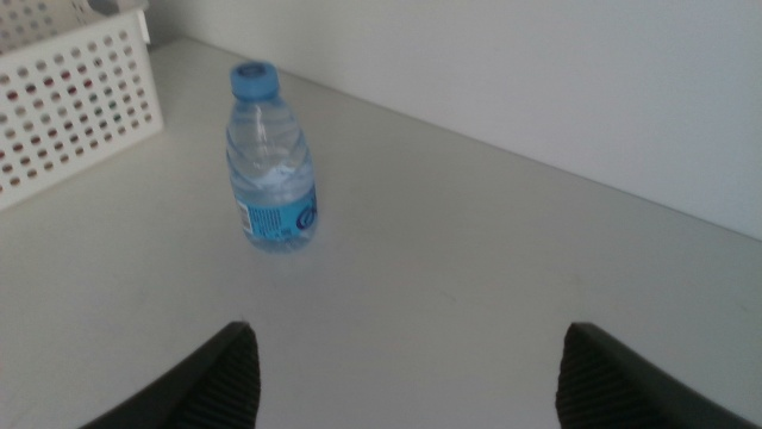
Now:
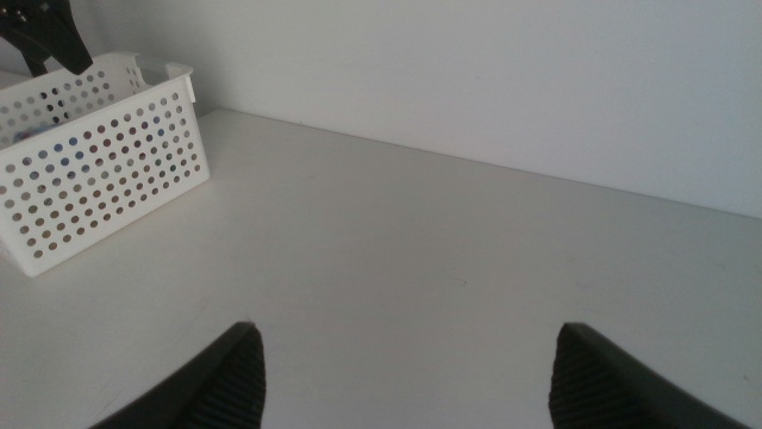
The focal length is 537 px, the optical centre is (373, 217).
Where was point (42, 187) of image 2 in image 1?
out of view
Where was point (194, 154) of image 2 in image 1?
[145, 102]
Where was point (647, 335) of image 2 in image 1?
hidden
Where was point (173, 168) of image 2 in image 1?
[117, 118]
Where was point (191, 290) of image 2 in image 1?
[126, 280]
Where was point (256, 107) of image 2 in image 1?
[226, 44]
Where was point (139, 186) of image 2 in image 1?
[75, 138]
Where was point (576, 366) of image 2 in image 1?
on the gripper
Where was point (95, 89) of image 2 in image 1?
[30, 8]
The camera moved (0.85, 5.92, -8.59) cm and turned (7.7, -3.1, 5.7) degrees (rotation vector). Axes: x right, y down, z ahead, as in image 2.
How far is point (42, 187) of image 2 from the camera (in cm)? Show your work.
Same point in image 1: out of view, so can't triangulate
Estimated depth ≈ 54.2 cm
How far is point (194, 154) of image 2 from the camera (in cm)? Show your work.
Same point in image 1: (145, 102)
Lens distortion: small
With the camera's turn undone = (145, 102) rotated by (-7.7, 3.1, -5.7) degrees = (176, 198)
Parallax in y = 198 - 154 = 44 px
Pixels from centre = 198 - 217 = -19 px
Depth = (focal length · move down - pixels from centre · move ahead) / parallax = (537 · 5.92 - (-19) · (-8.59)) / 44 = (3179.04 - 163.21) / 44 = 3015.83 / 44 = 68.5 cm
